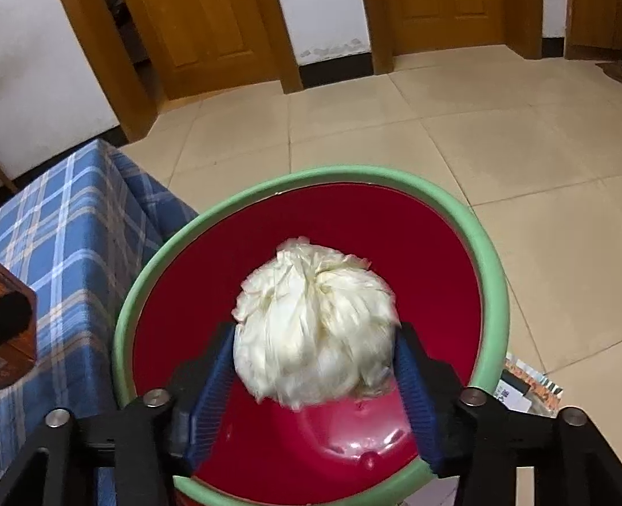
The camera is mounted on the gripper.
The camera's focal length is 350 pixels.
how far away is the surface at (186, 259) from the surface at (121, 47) 1.832 meters
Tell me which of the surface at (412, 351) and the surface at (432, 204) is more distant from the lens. the surface at (432, 204)
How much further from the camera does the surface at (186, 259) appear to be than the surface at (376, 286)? 0.154 meters
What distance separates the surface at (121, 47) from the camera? 1.442 meters
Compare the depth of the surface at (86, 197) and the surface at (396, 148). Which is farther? the surface at (396, 148)
